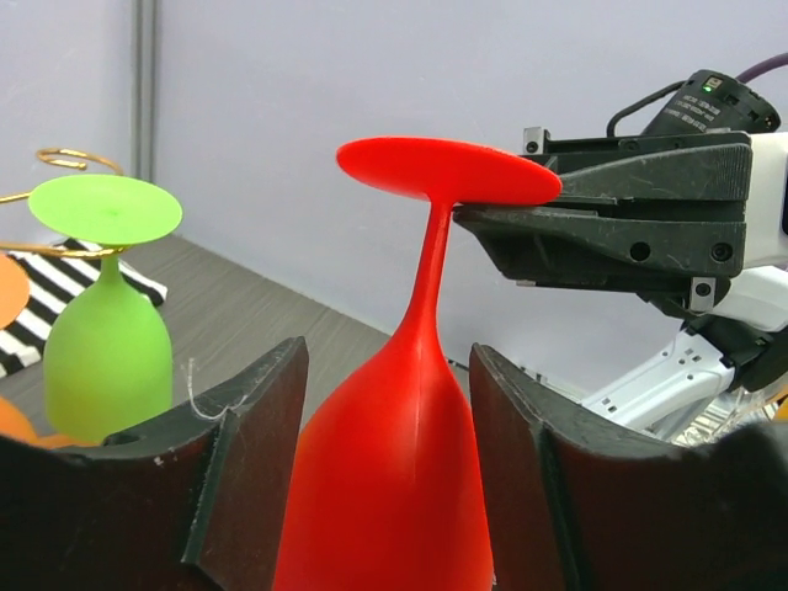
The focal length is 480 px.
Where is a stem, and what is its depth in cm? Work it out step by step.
Location: (422, 308)
Opposite edges: (419, 331), (435, 202)
Span in pixels = √((435 - 419)² + (331 - 202)²) = 130 px
True span ≈ 4.2 cm
Depth = focal length × true span / span in pixels = 480 × 4.2 / 130 = 15.5 cm
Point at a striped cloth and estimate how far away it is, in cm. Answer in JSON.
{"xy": [58, 280], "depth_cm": 67.1}
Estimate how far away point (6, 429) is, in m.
0.237
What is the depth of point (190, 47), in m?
0.749
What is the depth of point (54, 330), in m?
0.304
